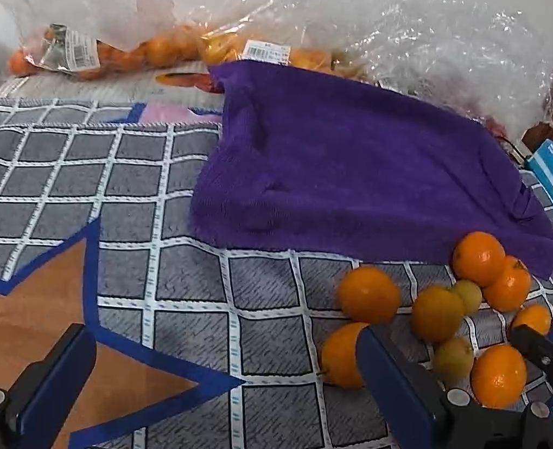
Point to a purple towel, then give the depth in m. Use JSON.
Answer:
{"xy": [352, 167], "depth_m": 0.278}

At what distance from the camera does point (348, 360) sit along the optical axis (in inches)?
5.68

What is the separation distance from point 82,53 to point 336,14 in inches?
11.86

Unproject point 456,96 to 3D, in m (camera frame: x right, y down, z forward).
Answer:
(0.246, -0.169, 0.376)

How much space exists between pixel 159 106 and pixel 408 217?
23.1cm

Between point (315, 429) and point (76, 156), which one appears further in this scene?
point (76, 156)

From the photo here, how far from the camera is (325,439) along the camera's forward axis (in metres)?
0.131

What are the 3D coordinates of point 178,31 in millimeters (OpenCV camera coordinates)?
(-116, -248, 360)

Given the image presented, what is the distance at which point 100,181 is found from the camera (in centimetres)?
20.5

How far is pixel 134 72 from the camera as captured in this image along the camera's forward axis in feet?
1.058

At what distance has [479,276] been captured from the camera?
0.199 meters

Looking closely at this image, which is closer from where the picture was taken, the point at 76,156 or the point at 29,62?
the point at 76,156

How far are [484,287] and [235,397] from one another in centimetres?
18.8

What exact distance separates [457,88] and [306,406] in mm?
411

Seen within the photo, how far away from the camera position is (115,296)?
0.151 m

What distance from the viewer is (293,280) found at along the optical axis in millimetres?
188

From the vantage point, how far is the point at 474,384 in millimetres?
163
